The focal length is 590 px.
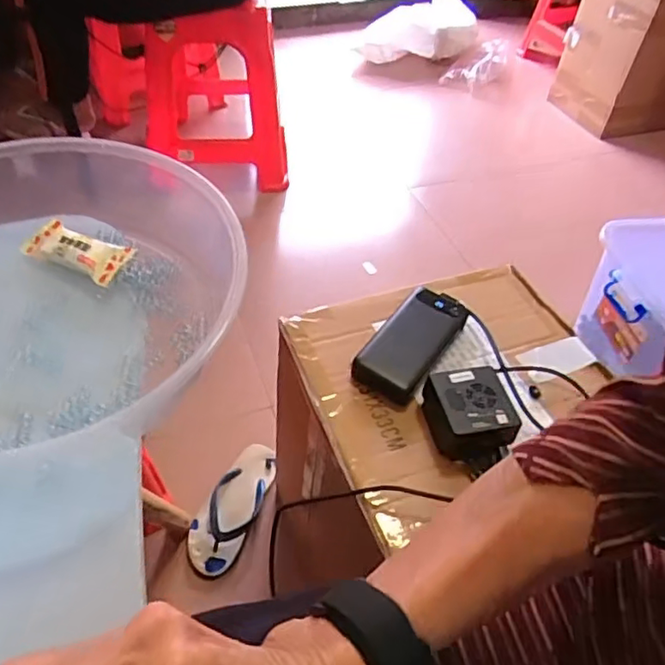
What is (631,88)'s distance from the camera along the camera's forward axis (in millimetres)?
2120

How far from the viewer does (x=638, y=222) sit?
1209 mm

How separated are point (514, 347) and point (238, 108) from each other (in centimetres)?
179.9

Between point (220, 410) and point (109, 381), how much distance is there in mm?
821

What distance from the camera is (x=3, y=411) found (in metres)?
0.316

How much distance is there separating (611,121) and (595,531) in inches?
90.72

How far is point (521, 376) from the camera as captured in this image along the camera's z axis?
674 mm

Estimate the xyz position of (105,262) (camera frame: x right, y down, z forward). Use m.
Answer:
(-0.148, -0.045, 0.376)

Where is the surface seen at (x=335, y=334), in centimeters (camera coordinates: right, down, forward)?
(0.3, 0.2, 70.1)

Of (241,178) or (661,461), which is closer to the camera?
(661,461)

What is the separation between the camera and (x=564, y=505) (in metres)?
0.299

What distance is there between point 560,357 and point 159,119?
135.1 centimetres

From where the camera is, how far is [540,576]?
0.953 ft

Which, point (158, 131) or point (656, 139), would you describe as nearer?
point (158, 131)

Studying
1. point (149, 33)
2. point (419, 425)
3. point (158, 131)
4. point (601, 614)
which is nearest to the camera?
point (601, 614)

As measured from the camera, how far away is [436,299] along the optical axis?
71.7cm

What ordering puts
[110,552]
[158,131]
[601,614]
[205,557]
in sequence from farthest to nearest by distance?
[158,131] → [205,557] → [601,614] → [110,552]

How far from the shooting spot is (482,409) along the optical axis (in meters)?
0.586

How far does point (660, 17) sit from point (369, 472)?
80.79 inches

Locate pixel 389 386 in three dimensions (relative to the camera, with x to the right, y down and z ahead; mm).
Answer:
(61, 58, 644)

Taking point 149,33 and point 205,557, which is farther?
point 149,33

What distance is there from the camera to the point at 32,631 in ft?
0.842

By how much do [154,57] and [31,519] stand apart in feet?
4.788
